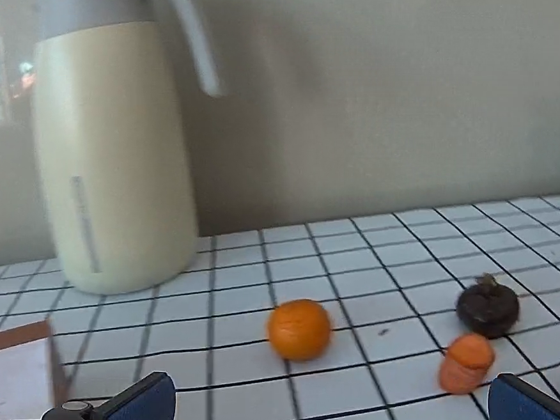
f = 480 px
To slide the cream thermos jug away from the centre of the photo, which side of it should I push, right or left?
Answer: right
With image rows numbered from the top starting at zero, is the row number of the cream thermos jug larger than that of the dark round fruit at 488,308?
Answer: no
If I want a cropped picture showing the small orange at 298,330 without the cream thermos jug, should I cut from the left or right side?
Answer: left
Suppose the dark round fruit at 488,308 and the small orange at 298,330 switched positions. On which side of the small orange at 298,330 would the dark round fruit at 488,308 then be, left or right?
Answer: left
